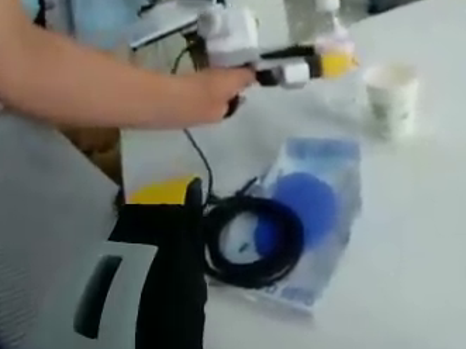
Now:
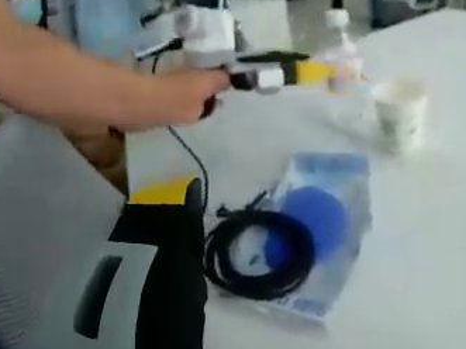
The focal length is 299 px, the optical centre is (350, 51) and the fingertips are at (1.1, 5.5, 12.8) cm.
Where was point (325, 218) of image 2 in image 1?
[316, 204]
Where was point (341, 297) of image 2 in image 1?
[331, 285]
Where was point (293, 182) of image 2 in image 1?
[284, 168]
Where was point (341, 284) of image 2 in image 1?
[330, 271]
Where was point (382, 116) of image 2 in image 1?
[373, 100]
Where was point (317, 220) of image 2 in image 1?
[307, 206]
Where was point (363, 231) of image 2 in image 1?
[354, 216]
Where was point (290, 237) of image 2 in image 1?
[280, 223]
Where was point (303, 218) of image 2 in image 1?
[293, 205]
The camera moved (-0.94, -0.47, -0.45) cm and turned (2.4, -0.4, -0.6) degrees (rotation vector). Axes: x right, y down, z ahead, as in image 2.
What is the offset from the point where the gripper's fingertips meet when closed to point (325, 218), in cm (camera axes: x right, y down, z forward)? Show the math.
Match in image 1: (316, 204)
Lens distortion: too large to triangulate
Depth by eye ≈ 26.7 cm
Right of the camera ≈ -2.4 cm
Down from the camera ≈ 16.9 cm
Offset = (right, down, depth) − fingertips = (-2.4, 16.9, 26.7) − (1.1, 5.5, 12.8) = (-3.5, 11.4, 13.9) cm
If I closed now, would that point be between the fingertips? no
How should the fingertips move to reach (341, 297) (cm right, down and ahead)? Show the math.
Match in image 1: (331, 285)
Lens distortion: too large to triangulate
Depth by eye ≈ 18.6 cm
Right of the camera ≈ -0.7 cm
Down from the camera ≈ 20.5 cm
Offset = (right, down, depth) − fingertips = (-0.7, 20.5, 18.6) − (1.1, 5.5, 12.8) = (-1.8, 15.0, 5.8) cm
If I closed now, would that point be between the fingertips? no
